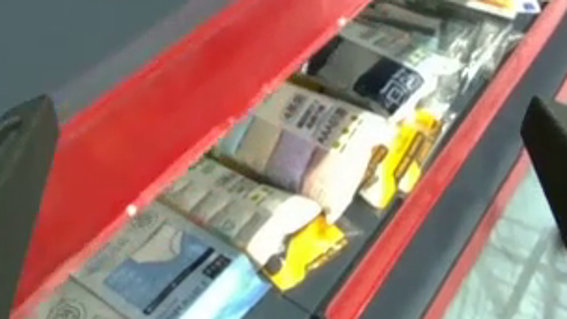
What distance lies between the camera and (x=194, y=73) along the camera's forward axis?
0.736ft

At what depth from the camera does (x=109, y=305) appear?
0.579 metres

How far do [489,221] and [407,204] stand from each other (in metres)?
0.579

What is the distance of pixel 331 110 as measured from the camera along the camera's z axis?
0.711 metres

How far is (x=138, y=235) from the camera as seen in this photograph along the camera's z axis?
635 mm

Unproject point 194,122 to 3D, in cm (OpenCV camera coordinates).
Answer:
(-3.3, -1.4, 22.7)

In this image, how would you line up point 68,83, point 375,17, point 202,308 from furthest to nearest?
1. point 375,17
2. point 202,308
3. point 68,83

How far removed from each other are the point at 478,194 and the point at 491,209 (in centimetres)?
3.8

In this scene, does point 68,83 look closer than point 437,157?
Yes

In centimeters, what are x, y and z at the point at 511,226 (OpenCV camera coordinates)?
(48.4, 14.4, 135.6)

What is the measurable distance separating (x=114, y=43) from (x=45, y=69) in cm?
2.5

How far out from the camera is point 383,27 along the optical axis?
86.5 centimetres

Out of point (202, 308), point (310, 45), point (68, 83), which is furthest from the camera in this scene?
point (202, 308)

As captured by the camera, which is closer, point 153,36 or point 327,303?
point 153,36

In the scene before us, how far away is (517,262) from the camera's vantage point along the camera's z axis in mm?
1297

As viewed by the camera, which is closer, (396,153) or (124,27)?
(124,27)

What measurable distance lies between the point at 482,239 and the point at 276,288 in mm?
699

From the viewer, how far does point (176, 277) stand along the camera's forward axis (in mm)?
597

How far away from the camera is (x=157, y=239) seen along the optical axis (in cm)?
63.2

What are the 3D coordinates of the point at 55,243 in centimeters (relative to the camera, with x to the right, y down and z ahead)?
(-7.1, 2.6, 18.8)

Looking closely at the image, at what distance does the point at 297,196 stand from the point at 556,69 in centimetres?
109.5

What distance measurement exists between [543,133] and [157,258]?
53.0 cm

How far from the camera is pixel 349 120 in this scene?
0.699 metres
